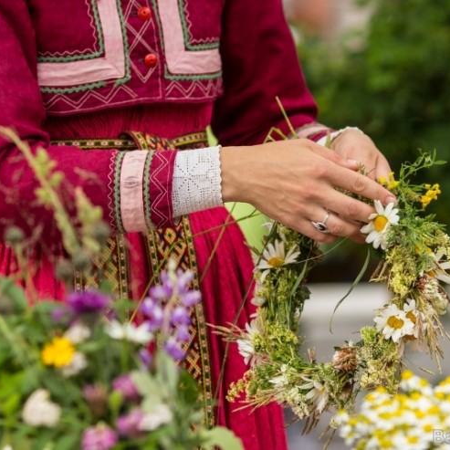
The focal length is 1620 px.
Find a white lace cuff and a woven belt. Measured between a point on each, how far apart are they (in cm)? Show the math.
White lace cuff: pixel (196, 181), depth ≈ 167.6 cm
Woven belt: pixel (138, 142), depth ≈ 179.4 cm
Difference across the image ≈ 8.6 cm
Depth difference = 179.4 - 167.6 = 11.8 cm
Distance = sqrt(difference across the image^2 + depth difference^2) = sqrt(8.6^2 + 11.8^2) = 14.6 cm
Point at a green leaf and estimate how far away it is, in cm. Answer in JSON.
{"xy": [350, 287], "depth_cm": 173.0}
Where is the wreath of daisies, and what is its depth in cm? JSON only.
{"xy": [381, 340], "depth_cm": 166.7}
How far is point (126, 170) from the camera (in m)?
1.671
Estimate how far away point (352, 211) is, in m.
1.670
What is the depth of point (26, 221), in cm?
166.0
